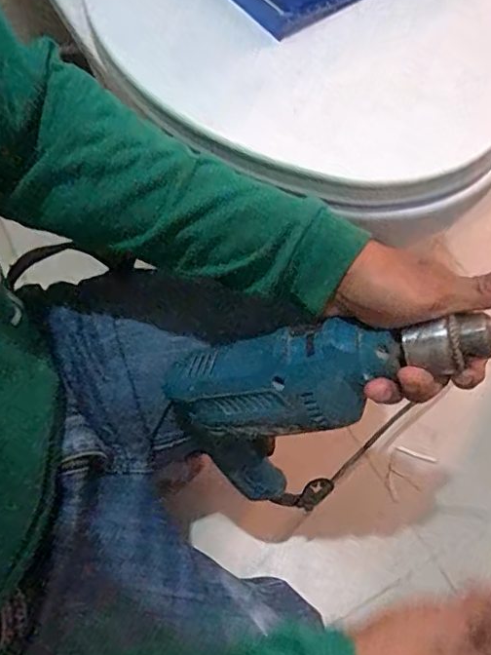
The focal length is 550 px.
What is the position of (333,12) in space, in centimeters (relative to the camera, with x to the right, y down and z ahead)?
(7.3, -25.6, 45.3)

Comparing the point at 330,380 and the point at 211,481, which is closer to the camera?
the point at 330,380

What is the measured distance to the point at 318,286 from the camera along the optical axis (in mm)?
352

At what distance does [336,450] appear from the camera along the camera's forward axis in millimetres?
697

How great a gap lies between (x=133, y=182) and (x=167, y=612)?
1.055 ft

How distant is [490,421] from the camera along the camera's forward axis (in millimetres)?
712

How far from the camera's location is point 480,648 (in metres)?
0.326

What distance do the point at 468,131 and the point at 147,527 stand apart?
15.47 inches

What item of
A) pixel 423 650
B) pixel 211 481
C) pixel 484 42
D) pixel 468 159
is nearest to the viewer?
pixel 423 650

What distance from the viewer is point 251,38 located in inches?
18.04

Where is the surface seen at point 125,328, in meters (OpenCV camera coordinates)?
(-0.100, 0.002, 0.470)

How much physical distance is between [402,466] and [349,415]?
0.355 meters

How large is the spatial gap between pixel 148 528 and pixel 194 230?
9.75 inches

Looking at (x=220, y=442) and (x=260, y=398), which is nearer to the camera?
(x=260, y=398)

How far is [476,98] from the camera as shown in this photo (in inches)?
16.03

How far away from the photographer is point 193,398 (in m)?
0.411

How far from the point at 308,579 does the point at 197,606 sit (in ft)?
0.733

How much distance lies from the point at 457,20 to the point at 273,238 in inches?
10.76

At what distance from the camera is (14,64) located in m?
0.337

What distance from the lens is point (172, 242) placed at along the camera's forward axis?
37.3cm

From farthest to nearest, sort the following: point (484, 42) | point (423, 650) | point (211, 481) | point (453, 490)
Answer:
point (211, 481) > point (453, 490) > point (484, 42) > point (423, 650)

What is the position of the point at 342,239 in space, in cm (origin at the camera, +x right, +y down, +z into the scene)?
(6.0, -5.3, 33.4)

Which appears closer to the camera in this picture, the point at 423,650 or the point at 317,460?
the point at 423,650
